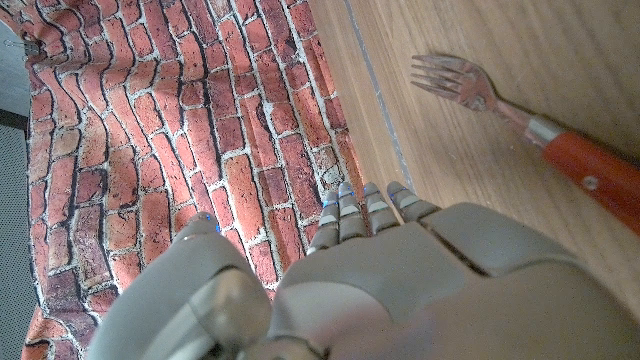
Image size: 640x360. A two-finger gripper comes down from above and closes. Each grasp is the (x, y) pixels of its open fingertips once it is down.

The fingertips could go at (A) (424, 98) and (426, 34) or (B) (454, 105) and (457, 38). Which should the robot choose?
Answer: A

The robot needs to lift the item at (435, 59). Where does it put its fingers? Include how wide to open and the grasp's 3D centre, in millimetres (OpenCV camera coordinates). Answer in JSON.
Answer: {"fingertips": [[431, 103], [433, 37]], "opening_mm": 45, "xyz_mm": [90, -80, 172]}

